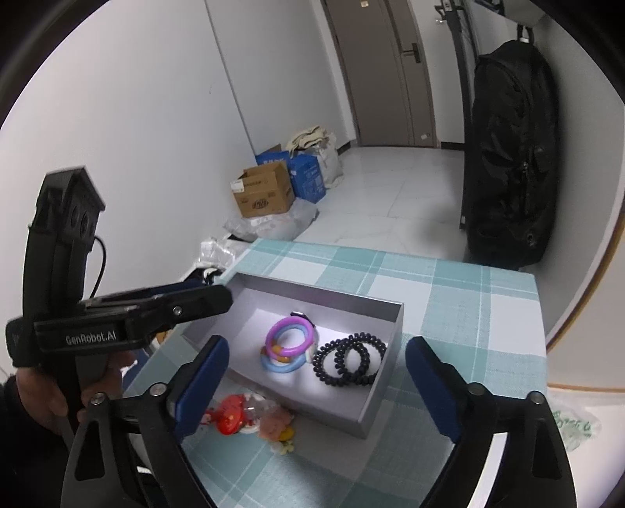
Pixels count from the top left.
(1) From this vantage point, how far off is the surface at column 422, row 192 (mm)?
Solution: 1326
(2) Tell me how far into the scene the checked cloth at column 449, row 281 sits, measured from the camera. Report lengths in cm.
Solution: 25.7
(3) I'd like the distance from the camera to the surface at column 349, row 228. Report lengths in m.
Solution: 1.185
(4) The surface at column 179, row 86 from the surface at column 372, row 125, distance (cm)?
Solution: 194.8
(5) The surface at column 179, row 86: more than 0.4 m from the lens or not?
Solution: yep
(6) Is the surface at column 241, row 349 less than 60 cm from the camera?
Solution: yep
